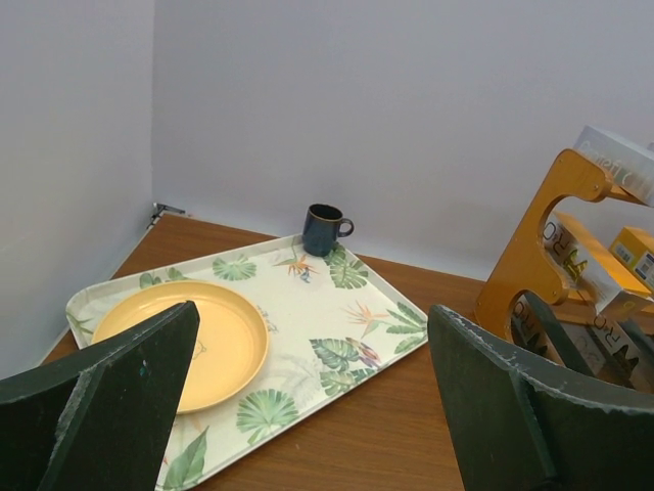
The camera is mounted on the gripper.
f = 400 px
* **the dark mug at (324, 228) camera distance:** 27.3 inches.
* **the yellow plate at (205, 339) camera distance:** 19.8 inches.
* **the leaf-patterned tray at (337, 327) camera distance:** 23.0 inches.
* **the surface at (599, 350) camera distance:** 26.3 inches.
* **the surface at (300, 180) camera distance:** 29.2 inches.
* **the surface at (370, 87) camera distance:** 25.7 inches.
